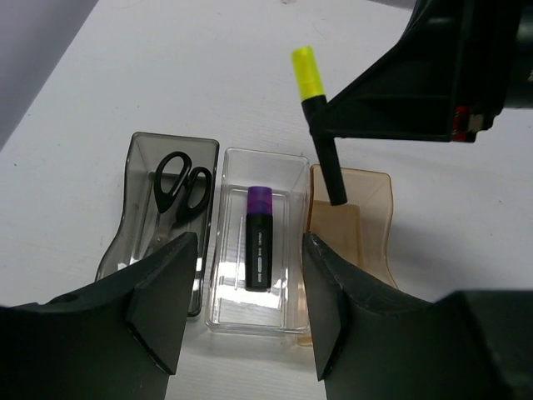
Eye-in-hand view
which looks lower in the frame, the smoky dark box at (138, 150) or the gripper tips The gripper tips.
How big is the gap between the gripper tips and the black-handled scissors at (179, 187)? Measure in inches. ~7.2 inches.
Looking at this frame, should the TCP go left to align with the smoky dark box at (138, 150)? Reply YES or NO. YES.
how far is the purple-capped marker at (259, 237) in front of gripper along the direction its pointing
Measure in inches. ~3.8 inches.
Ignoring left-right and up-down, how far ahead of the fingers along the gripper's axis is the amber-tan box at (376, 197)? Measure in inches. ~5.6 inches.
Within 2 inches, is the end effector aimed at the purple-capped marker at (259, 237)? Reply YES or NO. NO.
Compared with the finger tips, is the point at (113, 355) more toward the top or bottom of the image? Bottom.
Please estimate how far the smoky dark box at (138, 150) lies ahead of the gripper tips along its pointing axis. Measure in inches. ~5.8 inches.
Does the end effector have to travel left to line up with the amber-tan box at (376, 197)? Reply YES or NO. NO.
